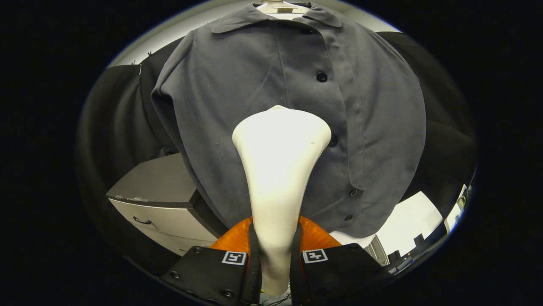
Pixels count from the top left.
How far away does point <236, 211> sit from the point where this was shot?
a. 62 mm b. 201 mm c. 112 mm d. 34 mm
b. 201 mm
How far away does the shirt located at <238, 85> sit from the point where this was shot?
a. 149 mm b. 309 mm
a. 149 mm
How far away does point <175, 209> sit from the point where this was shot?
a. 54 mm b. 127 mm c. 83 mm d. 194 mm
d. 194 mm
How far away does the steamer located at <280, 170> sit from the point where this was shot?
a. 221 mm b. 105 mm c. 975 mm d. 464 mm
b. 105 mm
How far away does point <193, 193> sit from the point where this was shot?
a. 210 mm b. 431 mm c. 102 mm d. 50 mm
a. 210 mm
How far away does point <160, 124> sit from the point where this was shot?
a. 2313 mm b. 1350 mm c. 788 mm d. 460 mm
c. 788 mm
